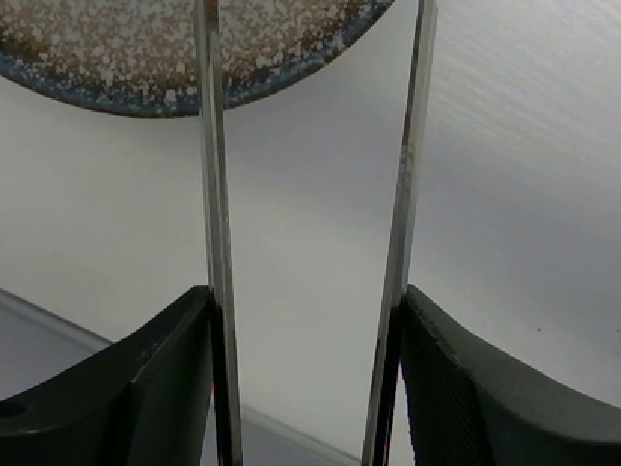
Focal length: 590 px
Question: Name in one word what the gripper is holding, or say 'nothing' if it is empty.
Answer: Nothing

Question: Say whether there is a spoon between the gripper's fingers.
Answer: No, there is no spoon between the fingers.

Question: Say the depth of the point at (437, 184). Say it as you would aloud.
Answer: twelve inches

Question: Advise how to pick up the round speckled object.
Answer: Grip it gently by its rim.

